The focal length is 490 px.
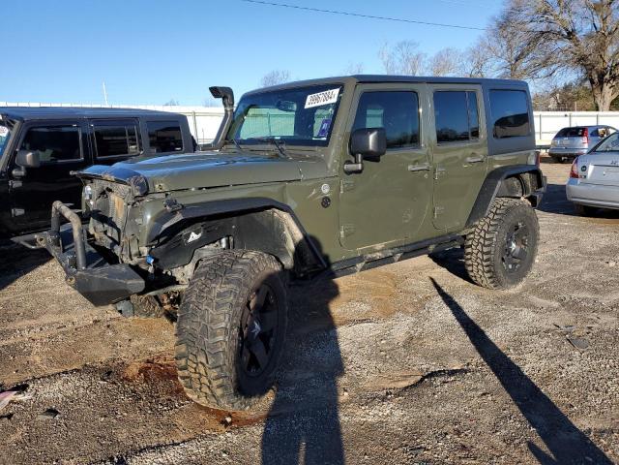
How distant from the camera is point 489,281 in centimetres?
490

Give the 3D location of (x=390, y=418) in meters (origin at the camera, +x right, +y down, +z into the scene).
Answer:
(0.48, 1.11, 2.90)

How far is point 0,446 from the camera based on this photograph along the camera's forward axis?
8.93 ft

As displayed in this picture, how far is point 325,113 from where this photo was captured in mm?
3744

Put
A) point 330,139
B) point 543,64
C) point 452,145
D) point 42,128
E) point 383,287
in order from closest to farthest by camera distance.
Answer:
point 330,139, point 452,145, point 383,287, point 42,128, point 543,64

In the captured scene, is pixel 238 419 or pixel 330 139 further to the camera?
pixel 330 139

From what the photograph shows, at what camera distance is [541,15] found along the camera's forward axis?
32156 millimetres

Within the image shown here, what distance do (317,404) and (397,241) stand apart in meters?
1.62

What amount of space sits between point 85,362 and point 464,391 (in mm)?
2783

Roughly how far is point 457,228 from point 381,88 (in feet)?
5.18

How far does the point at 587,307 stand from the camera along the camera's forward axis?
451cm

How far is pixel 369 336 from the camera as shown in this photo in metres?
4.04

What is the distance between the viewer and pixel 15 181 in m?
6.00

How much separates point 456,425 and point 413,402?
32 centimetres

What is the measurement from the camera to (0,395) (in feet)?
10.6

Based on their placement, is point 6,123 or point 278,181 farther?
point 6,123

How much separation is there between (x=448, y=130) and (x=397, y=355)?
2090 millimetres

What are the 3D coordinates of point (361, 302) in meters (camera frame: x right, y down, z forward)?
(0.51, 0.70, 4.82)

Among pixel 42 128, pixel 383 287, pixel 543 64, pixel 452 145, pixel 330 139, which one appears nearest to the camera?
pixel 330 139

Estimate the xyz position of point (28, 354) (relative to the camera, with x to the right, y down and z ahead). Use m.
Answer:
(-2.25, 0.97, 3.89)

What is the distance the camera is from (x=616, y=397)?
9.98 ft

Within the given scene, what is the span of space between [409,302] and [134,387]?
8.75 ft

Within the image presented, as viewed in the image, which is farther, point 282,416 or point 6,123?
point 6,123
